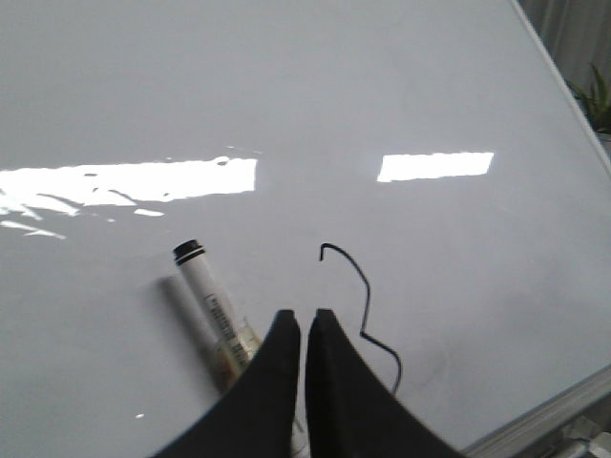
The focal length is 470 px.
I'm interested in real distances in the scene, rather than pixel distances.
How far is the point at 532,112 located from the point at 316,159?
1.076 ft

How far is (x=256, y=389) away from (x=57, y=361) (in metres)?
0.163

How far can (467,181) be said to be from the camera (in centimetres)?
41.4

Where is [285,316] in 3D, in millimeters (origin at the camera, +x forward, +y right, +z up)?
(107, -5, -24)

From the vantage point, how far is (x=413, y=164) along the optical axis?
0.383 meters

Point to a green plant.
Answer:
(598, 100)

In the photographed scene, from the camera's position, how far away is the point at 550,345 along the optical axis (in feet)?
1.284

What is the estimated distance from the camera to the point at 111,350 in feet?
0.703

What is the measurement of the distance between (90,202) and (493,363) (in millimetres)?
291

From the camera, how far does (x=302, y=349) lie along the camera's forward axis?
246mm

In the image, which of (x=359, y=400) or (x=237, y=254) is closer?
(x=359, y=400)

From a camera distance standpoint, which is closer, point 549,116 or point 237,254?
point 237,254

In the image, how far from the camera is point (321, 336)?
0.097 meters

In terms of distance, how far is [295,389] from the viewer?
0.078 m

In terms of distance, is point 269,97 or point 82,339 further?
point 269,97

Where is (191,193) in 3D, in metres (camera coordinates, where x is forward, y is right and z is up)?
(0.267, -0.065, 0.010)

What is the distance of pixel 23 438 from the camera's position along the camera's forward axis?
18.7 centimetres

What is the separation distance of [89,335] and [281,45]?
0.787ft
